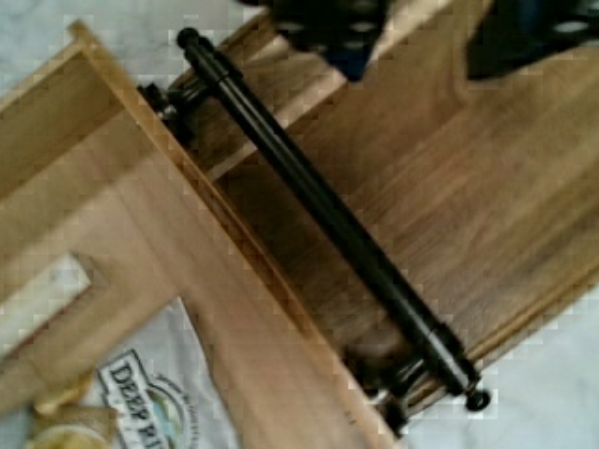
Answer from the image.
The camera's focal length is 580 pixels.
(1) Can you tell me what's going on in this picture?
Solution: A wooden drawer with a dark bar handle on its front is pulled open, showing a silvery bag and a few other items inside, while dark gripper fingers reach in from the top edge.
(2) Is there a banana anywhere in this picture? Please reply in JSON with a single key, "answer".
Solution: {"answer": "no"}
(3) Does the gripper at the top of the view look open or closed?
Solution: The gripper looks open, with a gap between its two dark fingers.
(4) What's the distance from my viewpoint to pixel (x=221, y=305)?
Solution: Approximately 412 mm.
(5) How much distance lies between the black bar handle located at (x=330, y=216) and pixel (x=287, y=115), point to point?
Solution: Approximately 123 mm.
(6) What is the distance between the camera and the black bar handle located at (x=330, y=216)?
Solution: Approximately 356 mm.
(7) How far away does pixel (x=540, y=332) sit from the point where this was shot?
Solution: Approximately 397 mm.
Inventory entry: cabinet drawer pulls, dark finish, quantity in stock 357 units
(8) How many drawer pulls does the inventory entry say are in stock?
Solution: The entry lists 357 units in stock.
